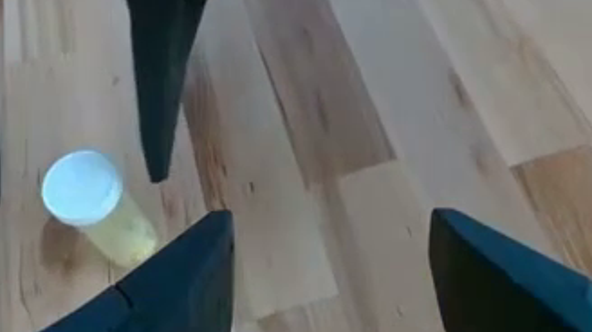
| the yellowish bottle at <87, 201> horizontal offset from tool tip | left by 7.6 centimetres |
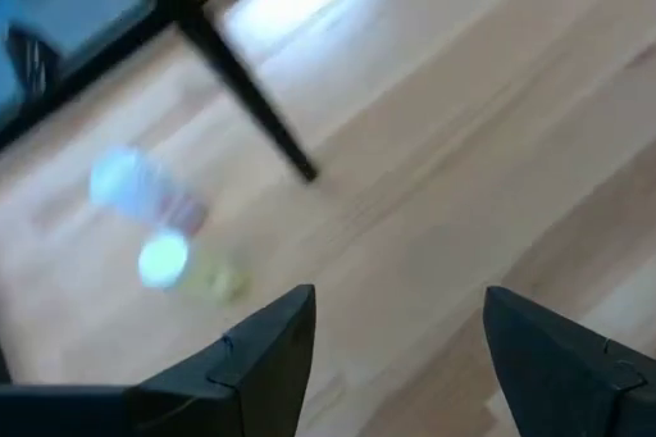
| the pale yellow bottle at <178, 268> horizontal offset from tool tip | left by 10.0 centimetres |
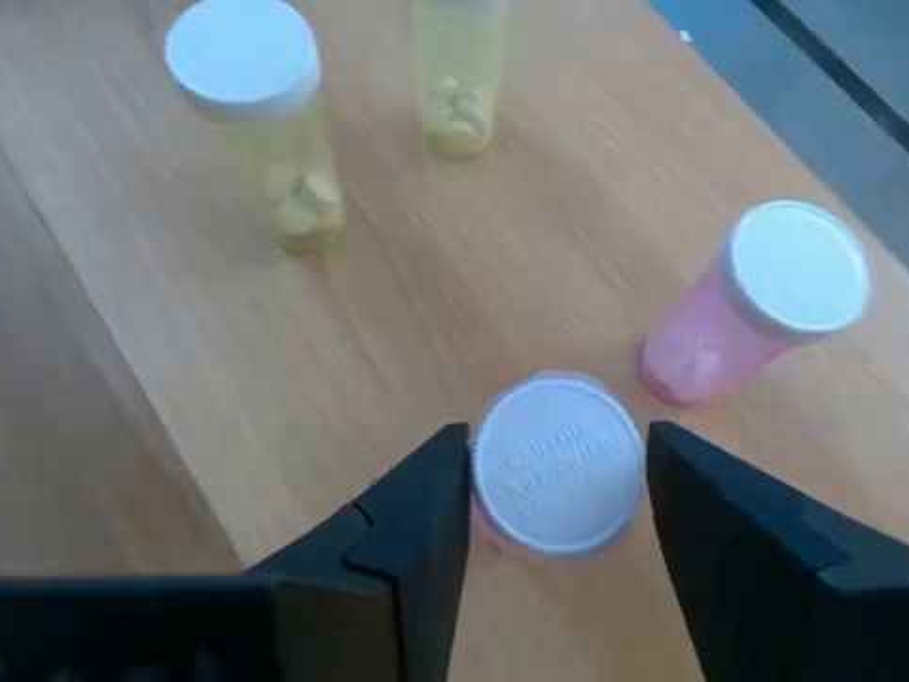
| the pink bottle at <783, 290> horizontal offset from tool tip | right by 3.7 centimetres |
